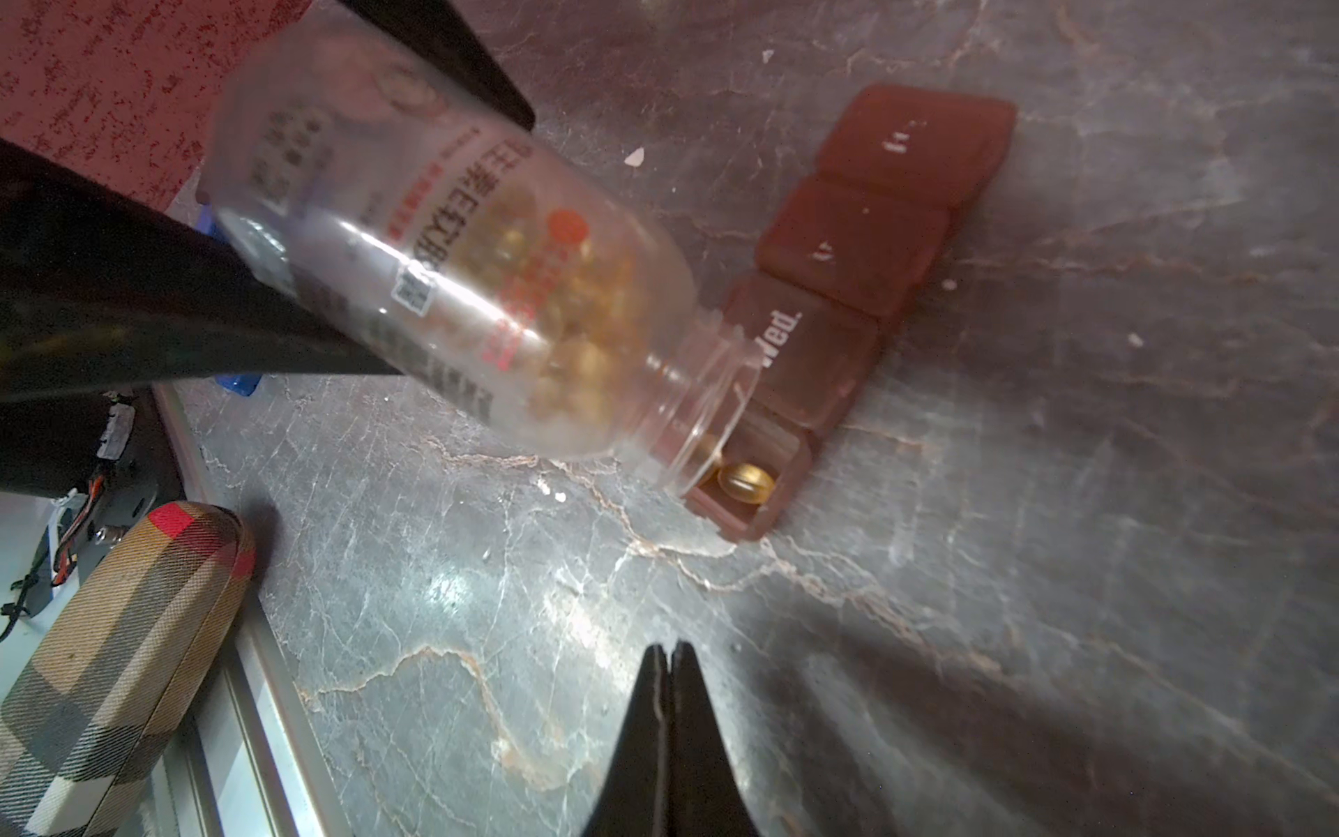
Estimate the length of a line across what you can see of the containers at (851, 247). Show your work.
Physical span ≈ 11.4 cm
Edges: (690, 508), (948, 92)
Apparent span = √((948 − 690)² + (508 − 92)²) = 490 px
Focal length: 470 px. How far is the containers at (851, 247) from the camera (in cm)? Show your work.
Depth = focal length × physical span / apparent span = 470 × 11.4 / 490 = 10.9 cm
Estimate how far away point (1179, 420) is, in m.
0.096
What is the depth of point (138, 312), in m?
0.065
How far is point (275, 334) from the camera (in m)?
0.080
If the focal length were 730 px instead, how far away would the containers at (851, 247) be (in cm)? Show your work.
Depth = focal length × physical span / apparent span = 730 × 11.4 / 490 = 17.0 cm
